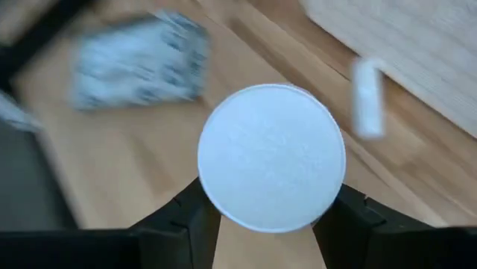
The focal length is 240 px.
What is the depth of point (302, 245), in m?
0.238
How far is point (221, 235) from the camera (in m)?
0.262
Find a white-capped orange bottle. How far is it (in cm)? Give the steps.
Pixel: (271, 156)
Endpoints: (197, 158), (345, 158)
Size in the image = 345 - 197 = 148 px
Real size ~ 4.6 cm
Depth = focal length * real size / size in the image = 240 * 4.6 / 148 = 7.5 cm
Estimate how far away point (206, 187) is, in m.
0.072
